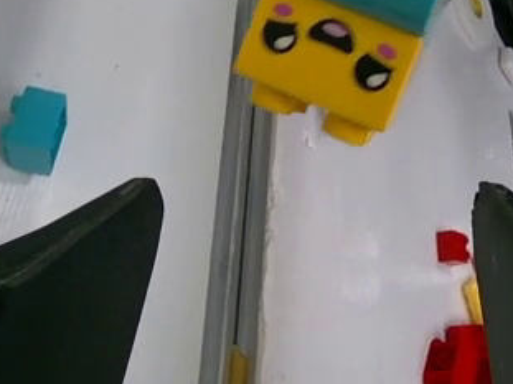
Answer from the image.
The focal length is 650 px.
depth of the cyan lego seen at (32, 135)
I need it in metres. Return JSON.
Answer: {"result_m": 0.30}
